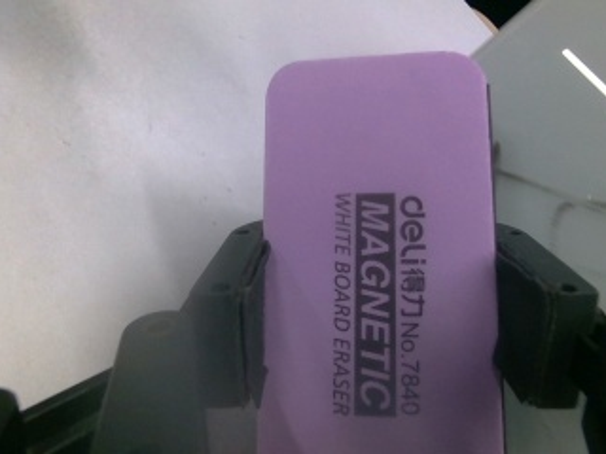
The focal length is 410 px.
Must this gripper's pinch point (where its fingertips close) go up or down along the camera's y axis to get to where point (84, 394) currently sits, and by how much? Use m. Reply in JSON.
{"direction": "down", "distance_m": 0.019}

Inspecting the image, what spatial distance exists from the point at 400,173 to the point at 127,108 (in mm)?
124

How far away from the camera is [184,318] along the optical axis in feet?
0.22

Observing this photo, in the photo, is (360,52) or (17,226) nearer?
(17,226)

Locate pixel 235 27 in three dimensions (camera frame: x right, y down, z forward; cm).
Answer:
(-3.5, -10.5, 21.9)

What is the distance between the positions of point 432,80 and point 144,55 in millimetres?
145

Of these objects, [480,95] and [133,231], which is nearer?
[480,95]

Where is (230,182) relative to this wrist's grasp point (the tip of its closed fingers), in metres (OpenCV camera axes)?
(-0.045, -0.023, 0.047)

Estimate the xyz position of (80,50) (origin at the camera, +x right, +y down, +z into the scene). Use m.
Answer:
(-0.087, -0.070, 0.168)

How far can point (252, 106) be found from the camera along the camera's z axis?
0.19 metres

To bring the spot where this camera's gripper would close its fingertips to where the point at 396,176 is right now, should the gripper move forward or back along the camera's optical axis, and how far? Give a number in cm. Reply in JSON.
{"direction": "back", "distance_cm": 3.5}

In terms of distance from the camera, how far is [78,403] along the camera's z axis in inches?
2.49

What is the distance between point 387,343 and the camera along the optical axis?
0.237ft

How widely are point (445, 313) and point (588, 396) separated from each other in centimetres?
2.5

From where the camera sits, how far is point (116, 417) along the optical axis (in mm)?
50

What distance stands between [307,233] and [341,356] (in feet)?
0.08

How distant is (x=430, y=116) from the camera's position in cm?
7.6

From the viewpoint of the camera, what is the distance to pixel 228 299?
0.07 metres

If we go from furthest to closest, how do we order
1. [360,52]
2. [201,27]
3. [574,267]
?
[360,52]
[201,27]
[574,267]

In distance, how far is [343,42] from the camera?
256 millimetres

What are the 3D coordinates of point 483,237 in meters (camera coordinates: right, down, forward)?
(0.033, 0.002, 0.072)

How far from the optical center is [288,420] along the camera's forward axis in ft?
0.25

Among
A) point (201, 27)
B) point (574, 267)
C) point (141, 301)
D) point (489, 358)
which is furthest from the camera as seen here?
point (201, 27)

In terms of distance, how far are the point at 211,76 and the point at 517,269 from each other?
0.16 metres

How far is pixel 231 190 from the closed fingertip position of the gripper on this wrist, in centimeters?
6.6

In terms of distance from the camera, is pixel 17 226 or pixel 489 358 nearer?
pixel 489 358

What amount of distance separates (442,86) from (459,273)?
0.04m
